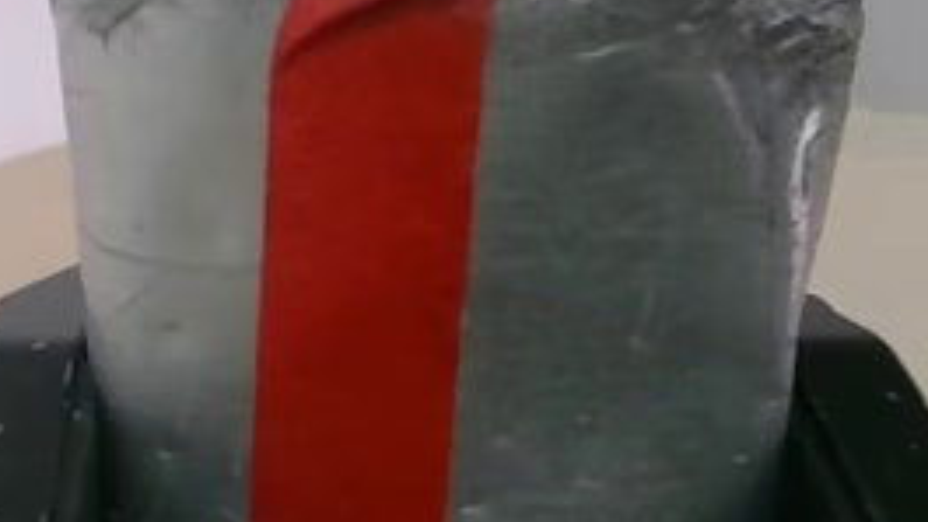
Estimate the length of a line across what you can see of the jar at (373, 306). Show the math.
True size ≈ 3.6 cm
Endpoints: (89, 306), (796, 306)
Apparent size = 796 - 89 = 707 px
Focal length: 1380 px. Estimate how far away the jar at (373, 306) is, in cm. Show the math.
Depth = focal length * true size / apparent size = 1380 * 3.6 / 707 = 7.0 cm
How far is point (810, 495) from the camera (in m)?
0.070
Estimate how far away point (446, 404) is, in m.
0.064
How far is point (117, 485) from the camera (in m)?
0.073
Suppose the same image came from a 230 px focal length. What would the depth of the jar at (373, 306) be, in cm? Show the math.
Depth = focal length * true size / apparent size = 230 * 3.6 / 707 = 1.2 cm
